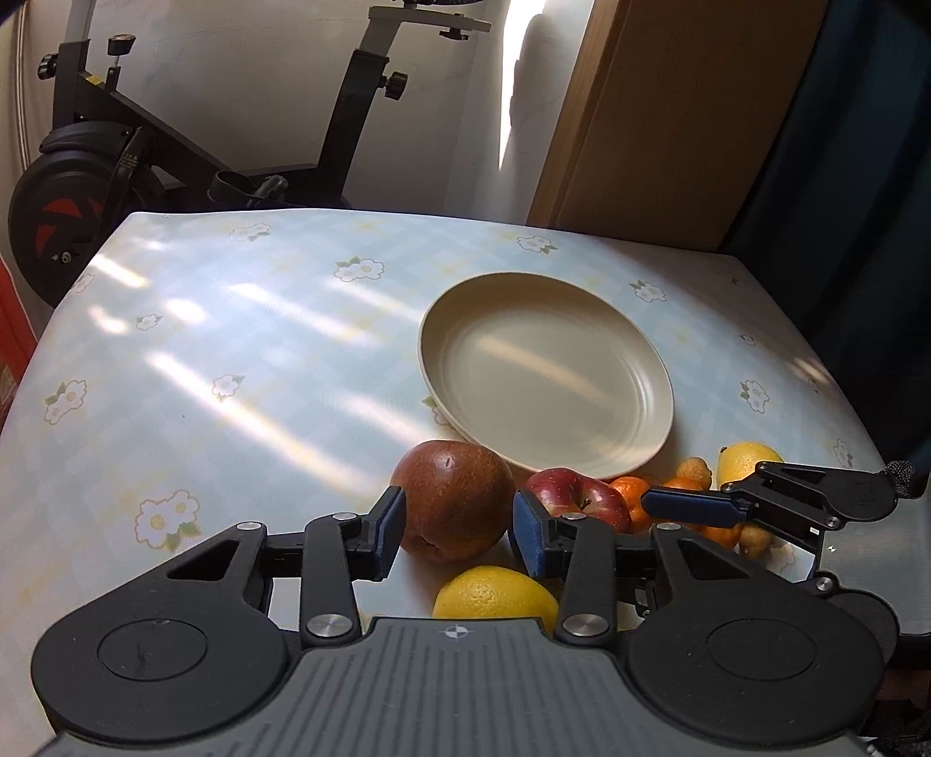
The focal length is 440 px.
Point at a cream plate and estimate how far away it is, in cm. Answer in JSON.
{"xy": [547, 372], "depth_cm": 32.2}
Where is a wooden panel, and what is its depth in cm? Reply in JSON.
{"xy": [670, 117], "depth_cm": 40.0}
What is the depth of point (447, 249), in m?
0.41
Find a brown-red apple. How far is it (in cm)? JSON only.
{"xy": [453, 498], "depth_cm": 18.5}
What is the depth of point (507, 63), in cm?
60.6
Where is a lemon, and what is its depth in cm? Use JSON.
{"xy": [494, 595], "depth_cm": 16.8}
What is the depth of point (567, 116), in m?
0.43
